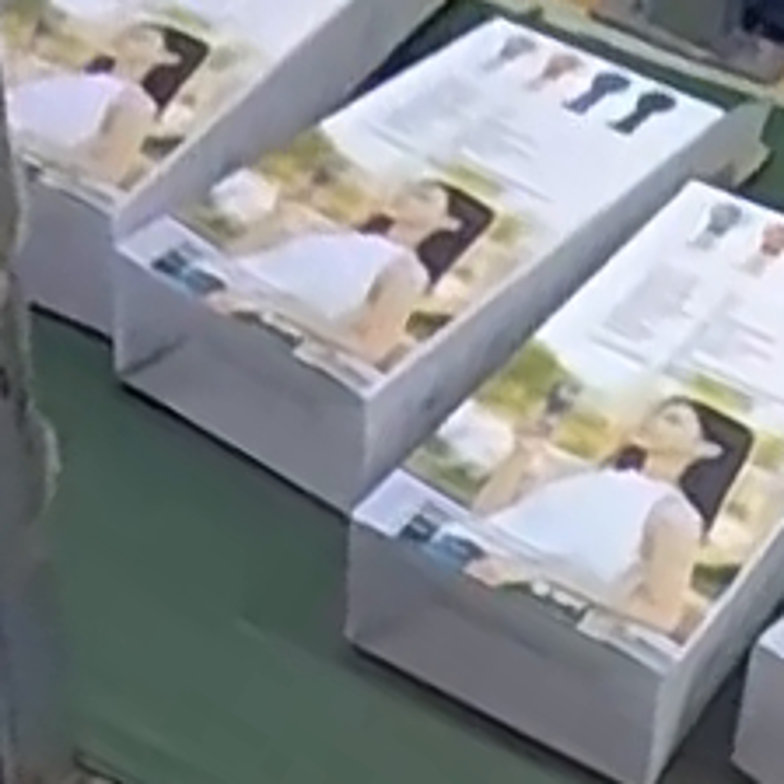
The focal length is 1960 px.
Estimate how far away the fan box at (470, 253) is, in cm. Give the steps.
Edges: (115, 369), (764, 113)
Physical size ≈ 22.7 cm
Size in the image = √((764 − 115)² + (369 − 113)²) = 698 px
Distance = focal length × physical size ÷ size in the image = 1960 × 22.7 ÷ 698 = 63.7 cm
